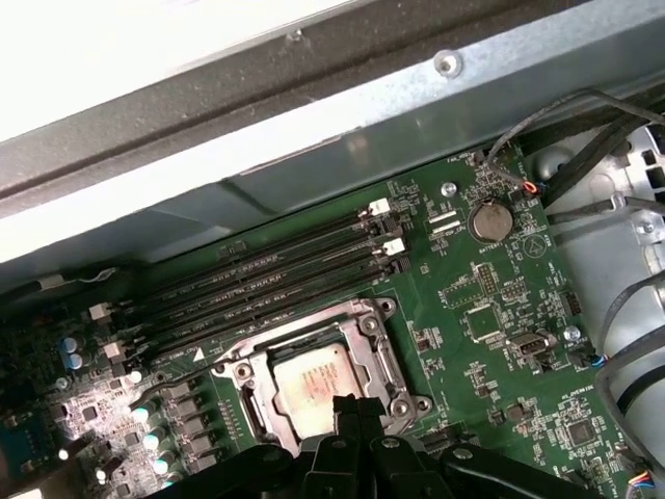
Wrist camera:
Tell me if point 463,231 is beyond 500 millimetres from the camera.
no

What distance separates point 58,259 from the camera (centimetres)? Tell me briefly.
From where the picture was taken, point 58,259 is about 15.2 centimetres away.

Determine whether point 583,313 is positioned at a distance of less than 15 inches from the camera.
yes

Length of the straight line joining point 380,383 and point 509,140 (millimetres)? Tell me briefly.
distance from point 380,383 to point 509,140 is roughly 144 millimetres

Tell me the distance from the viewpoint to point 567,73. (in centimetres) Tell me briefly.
Point 567,73 lies at roughly 13.8 centimetres from the camera.

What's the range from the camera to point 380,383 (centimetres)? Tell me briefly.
Measured from the camera, point 380,383 is 21.0 centimetres away.

